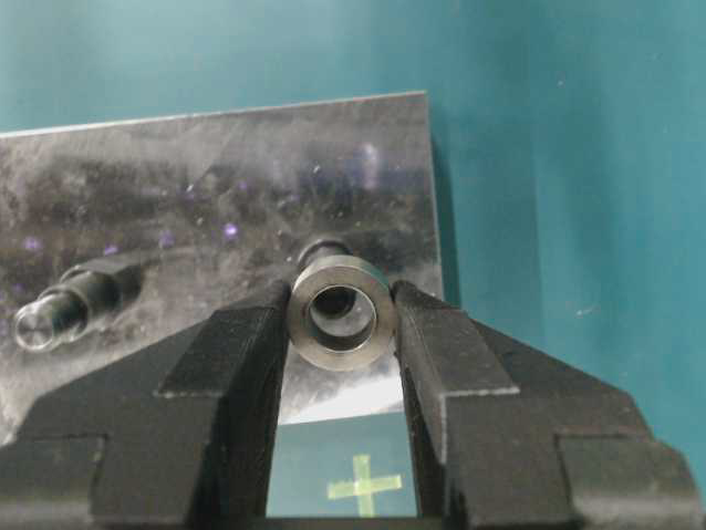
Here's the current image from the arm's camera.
Between the surface at (41, 85) and the surface at (71, 290), the one closer to the camera is the surface at (71, 290).
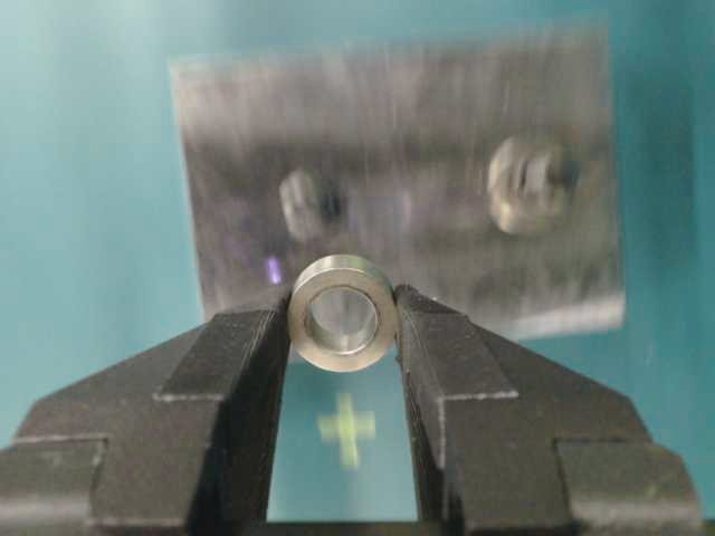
Between the bare threaded shaft at (308, 204) and the metal plate at (425, 123), the one closer to the camera is the bare threaded shaft.
